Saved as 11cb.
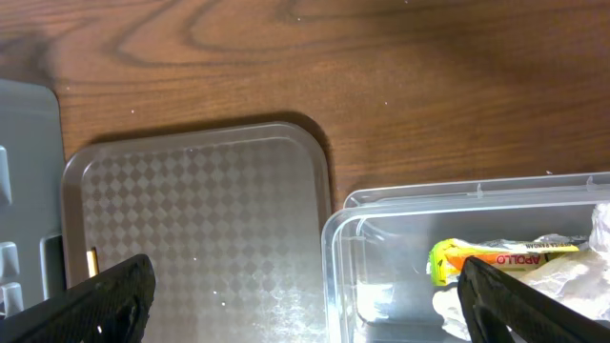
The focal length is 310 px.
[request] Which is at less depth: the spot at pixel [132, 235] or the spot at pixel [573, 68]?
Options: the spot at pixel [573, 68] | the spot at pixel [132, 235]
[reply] the spot at pixel [573, 68]
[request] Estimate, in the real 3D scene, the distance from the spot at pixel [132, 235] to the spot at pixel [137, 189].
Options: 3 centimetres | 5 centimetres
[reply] 5 centimetres
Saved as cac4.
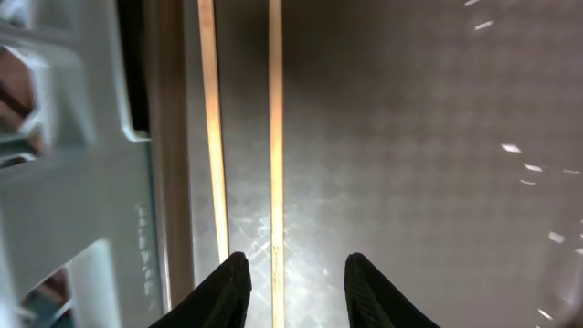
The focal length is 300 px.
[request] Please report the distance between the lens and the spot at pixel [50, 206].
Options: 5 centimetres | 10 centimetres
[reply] 10 centimetres
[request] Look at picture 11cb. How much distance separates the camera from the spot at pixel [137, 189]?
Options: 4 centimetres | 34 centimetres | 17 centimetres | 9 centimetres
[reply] 34 centimetres
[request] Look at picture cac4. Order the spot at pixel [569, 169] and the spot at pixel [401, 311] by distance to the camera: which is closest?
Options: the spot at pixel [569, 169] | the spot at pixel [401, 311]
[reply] the spot at pixel [401, 311]
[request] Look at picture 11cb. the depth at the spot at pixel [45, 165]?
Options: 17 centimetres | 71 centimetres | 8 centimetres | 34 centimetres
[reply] 34 centimetres
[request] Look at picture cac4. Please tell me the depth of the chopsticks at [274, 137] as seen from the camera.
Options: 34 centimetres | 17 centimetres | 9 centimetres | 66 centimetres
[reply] 17 centimetres
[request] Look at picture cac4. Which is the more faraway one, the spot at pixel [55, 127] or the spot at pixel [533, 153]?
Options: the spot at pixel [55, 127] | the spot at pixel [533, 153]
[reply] the spot at pixel [533, 153]
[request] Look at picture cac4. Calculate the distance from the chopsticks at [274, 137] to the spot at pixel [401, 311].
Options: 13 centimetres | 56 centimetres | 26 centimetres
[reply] 13 centimetres
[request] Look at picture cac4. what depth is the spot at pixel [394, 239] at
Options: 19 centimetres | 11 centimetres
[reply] 19 centimetres
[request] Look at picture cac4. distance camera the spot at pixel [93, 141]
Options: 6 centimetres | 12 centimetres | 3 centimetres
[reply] 12 centimetres
